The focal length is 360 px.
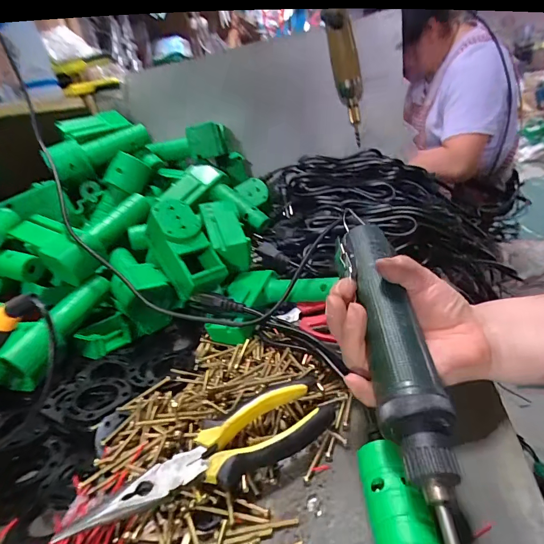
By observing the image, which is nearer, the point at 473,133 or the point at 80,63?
the point at 80,63

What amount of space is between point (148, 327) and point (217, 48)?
1103 millimetres

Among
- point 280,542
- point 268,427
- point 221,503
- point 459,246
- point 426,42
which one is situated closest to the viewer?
point 280,542

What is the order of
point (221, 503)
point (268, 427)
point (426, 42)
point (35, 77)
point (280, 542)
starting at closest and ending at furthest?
point (280, 542) → point (221, 503) → point (268, 427) → point (35, 77) → point (426, 42)

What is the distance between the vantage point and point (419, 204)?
0.550m

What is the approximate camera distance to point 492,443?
0.263 m

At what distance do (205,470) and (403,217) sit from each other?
0.413 m

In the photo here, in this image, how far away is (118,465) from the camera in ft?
0.885

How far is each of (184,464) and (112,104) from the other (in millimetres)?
655

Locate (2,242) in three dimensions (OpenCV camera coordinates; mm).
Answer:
(-330, -36, 445)

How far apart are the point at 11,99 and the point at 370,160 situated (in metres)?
0.610

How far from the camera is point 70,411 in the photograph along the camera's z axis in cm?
32.8

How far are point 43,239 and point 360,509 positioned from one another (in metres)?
0.445

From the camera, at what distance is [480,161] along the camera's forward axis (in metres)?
0.965

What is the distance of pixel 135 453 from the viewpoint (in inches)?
10.74

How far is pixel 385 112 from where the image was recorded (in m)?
0.795

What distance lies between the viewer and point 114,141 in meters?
0.582

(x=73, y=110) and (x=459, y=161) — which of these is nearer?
(x=73, y=110)

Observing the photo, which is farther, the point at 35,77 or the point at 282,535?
the point at 35,77

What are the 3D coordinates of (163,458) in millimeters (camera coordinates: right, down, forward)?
(-79, 136, 265)

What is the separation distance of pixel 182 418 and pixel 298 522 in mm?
115

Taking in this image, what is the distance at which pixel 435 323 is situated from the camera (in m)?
0.274

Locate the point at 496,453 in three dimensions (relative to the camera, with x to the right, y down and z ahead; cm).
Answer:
(15.8, 12.7, 25.5)
